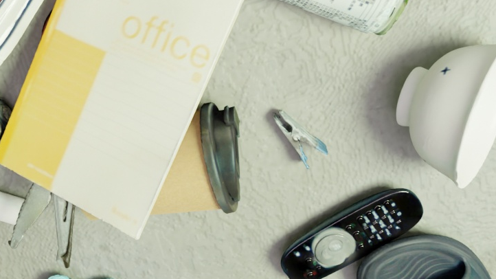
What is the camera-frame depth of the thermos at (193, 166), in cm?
53.0
